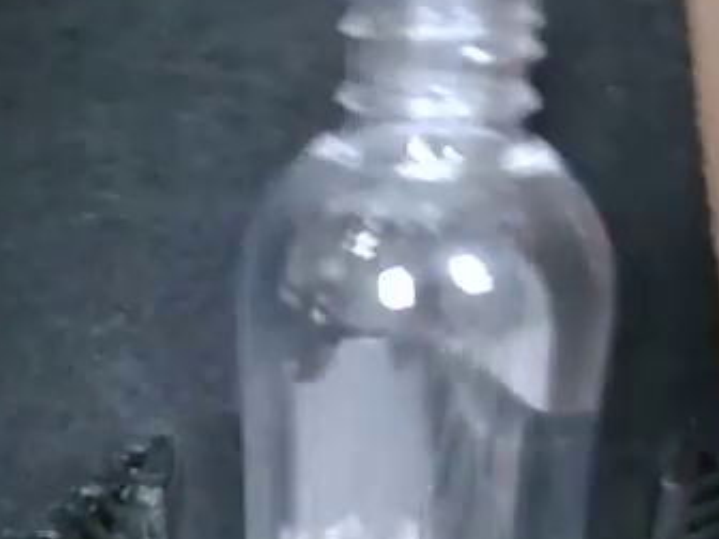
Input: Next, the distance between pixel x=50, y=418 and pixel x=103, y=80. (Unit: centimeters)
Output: 4.8 centimeters
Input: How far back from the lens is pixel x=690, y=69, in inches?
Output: 5.0 inches
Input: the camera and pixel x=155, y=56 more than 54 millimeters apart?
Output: Yep
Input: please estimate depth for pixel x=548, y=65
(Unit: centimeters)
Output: 12.4 centimeters
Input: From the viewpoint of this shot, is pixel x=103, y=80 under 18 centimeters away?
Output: Yep
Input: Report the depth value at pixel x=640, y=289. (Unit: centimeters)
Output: 13.5 centimeters
